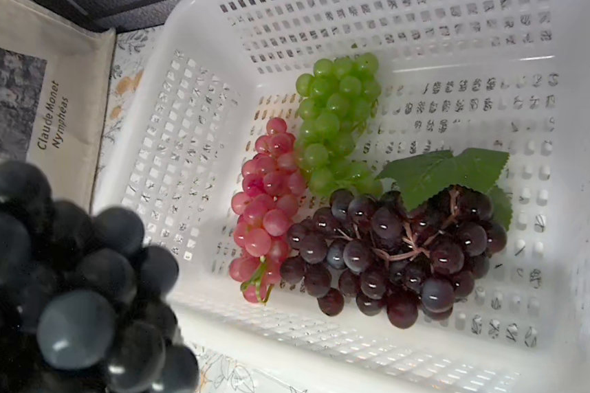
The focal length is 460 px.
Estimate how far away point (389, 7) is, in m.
0.35
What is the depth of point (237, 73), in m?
0.46
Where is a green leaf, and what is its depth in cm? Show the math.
Pixel: (422, 174)
Opposite edges: (396, 183), (505, 163)
Size in pixels = √((505 − 396)² + (183 − 163)²) = 111 px
True size ≈ 6.0 cm
Distance from the camera = focal length × true size ÷ size in pixels = 460 × 6.0 ÷ 111 = 24.9 cm
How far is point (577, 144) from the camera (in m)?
0.28
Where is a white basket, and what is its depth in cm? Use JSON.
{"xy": [509, 0], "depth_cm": 31.4}
